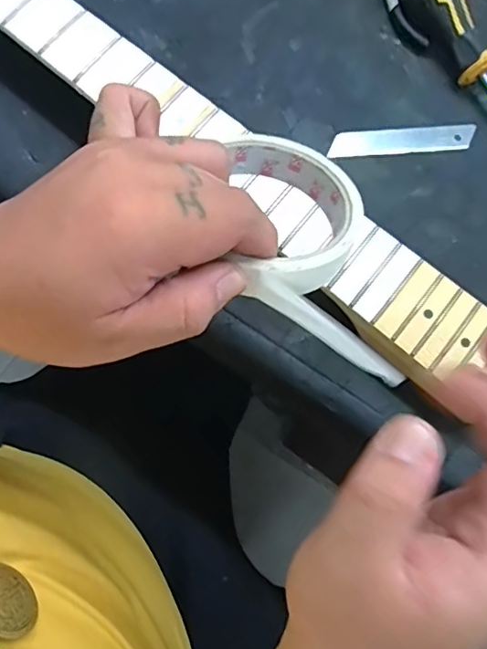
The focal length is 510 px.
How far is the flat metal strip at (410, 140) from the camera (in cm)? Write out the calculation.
Edges: (330, 146), (473, 137)
True size ≈ 10.1 cm
Size in pixels = sqrt((473 - 330)^2 + (146 - 137)^2) = 143 px
Distance from the camera = focal length * true size / size in pixels = 510 * 10.1 / 143 = 36.0 cm
